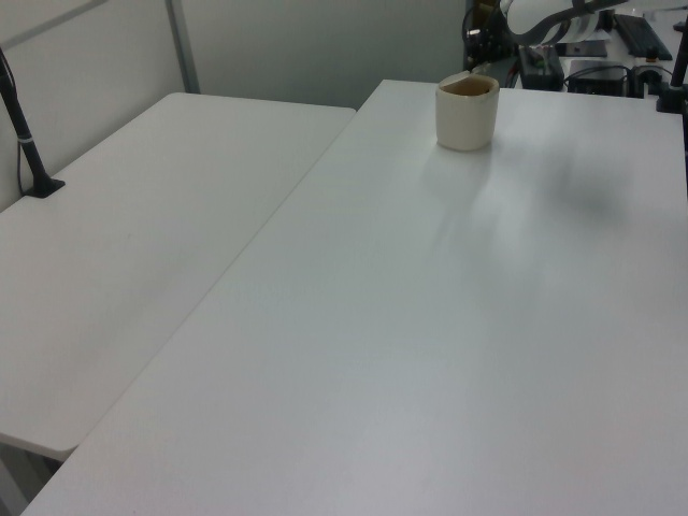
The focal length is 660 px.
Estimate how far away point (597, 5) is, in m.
1.06
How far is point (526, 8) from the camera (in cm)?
114.5
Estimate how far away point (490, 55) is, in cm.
142.0
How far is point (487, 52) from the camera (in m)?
1.43
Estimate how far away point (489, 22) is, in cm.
135.2
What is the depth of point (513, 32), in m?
1.18
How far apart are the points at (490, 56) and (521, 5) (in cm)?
27.2
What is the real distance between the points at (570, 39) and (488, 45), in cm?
22.1
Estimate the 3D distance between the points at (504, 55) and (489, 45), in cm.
5.8
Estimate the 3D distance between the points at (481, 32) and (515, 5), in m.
0.21
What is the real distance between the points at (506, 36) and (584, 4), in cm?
27.7
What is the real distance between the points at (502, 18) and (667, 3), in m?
0.36
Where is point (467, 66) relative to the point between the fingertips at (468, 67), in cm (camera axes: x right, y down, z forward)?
-0.5, 0.2, -1.5
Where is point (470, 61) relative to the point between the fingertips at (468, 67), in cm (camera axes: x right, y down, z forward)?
-0.1, -0.4, -2.8
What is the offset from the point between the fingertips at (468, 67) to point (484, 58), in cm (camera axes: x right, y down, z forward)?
2.6, -0.5, -4.7
